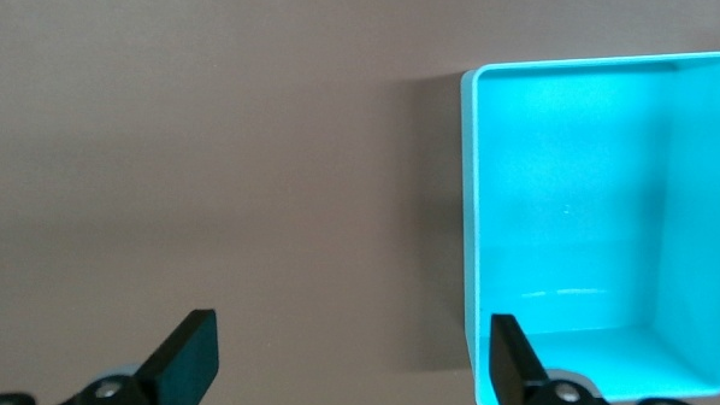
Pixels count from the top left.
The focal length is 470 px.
(1) How far in front of the end effector tip, along its axis, is the turquoise bin seen at (714, 226)? Reply in plain English.
Solution: The remaining forward travel before the fingers are even with the turquoise bin seen at (714, 226) is 27.2 cm.
(2) How much do the fingers need to go left or right to get in line with the turquoise bin seen at (714, 226)? Reply in plain English.
Solution: The horizontal offset in the image from the tool tip to the turquoise bin seen at (714, 226) is 32.6 cm right.
